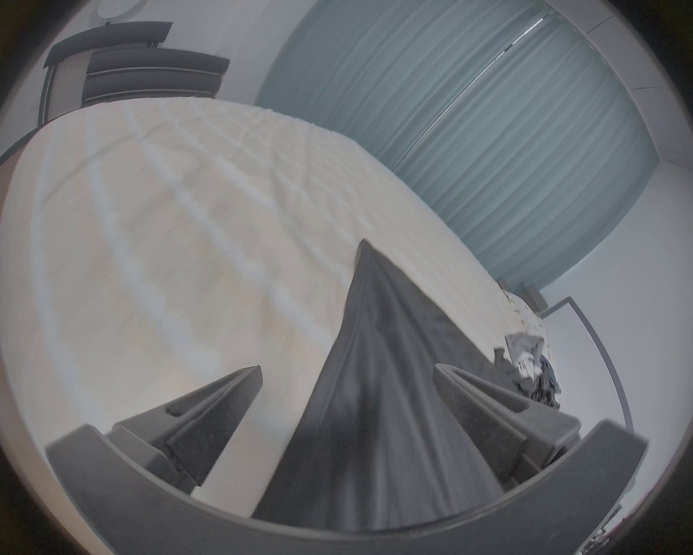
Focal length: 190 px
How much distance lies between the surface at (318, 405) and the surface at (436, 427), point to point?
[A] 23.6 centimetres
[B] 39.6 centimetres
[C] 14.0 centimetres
C
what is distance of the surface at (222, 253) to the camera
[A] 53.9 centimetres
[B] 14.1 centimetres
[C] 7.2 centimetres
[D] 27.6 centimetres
B
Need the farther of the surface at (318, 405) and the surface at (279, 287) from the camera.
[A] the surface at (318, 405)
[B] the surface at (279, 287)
B
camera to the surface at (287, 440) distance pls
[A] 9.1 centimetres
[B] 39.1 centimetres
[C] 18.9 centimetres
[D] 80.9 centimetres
A
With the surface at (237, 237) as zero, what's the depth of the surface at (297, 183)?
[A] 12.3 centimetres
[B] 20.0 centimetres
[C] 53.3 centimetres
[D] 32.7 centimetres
A
